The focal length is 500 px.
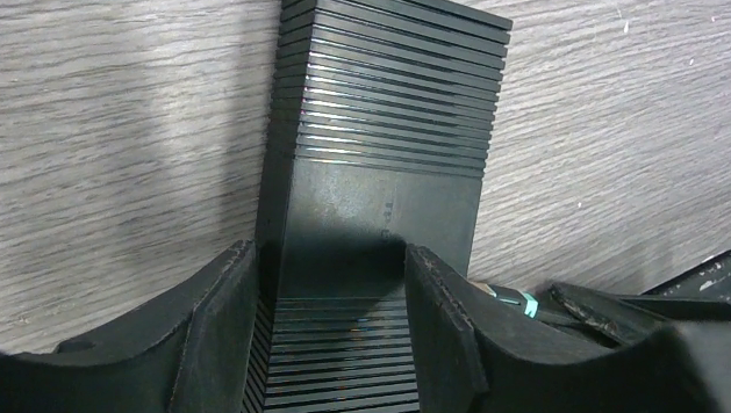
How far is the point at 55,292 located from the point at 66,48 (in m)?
0.065

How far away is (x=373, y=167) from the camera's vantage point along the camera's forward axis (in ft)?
0.467

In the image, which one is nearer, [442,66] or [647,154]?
[442,66]

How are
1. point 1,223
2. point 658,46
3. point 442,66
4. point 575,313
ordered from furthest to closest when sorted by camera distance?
point 658,46 → point 575,313 → point 442,66 → point 1,223

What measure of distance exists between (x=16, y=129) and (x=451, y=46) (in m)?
0.120

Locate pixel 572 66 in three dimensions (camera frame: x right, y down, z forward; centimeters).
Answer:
(8.3, -5.7, 20.6)

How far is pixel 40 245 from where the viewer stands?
12.8cm

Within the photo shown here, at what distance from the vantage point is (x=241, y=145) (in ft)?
0.487

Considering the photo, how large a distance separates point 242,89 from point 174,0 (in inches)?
1.18

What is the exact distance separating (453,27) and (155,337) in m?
0.117

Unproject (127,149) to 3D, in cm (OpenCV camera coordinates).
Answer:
(-6.6, -1.6, 13.4)

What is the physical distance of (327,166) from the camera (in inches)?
5.34

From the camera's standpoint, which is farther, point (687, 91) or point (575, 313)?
point (687, 91)

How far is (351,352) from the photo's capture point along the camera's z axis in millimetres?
147

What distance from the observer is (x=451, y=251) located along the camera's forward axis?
0.160m

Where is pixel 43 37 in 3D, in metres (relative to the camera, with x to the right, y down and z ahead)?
(-0.081, -0.043, 0.120)

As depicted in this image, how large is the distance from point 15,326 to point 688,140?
286 mm

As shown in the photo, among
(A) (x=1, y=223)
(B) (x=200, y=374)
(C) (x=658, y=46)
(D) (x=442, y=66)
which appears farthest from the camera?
(C) (x=658, y=46)

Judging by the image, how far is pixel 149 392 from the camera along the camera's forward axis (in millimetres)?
61

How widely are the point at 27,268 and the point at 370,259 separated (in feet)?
0.304

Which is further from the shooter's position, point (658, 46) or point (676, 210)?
point (676, 210)

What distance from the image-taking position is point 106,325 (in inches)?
3.30

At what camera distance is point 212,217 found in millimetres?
148
